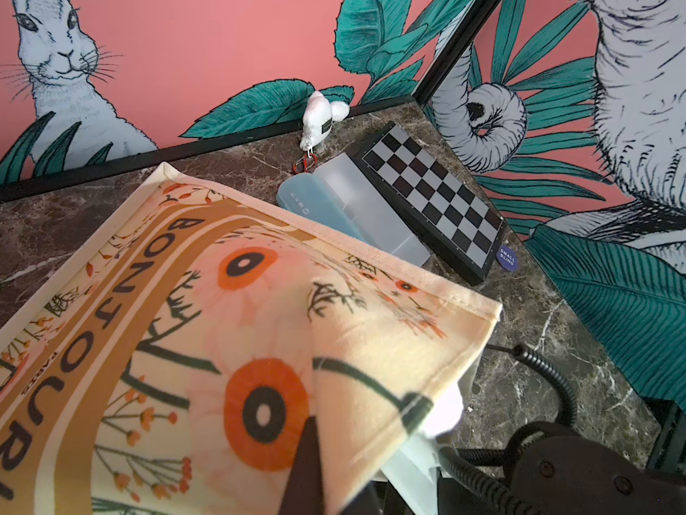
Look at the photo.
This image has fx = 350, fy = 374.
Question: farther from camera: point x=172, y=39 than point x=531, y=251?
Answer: no

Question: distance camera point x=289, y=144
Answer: 56.0 cm

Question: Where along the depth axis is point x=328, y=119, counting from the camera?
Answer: 54.3 cm

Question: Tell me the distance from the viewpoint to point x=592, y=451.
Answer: 17.1 cm

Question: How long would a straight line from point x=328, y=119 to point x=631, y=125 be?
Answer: 47.8 cm

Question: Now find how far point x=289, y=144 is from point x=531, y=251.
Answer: 55.3 cm

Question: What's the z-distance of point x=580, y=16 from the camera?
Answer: 55.0 cm

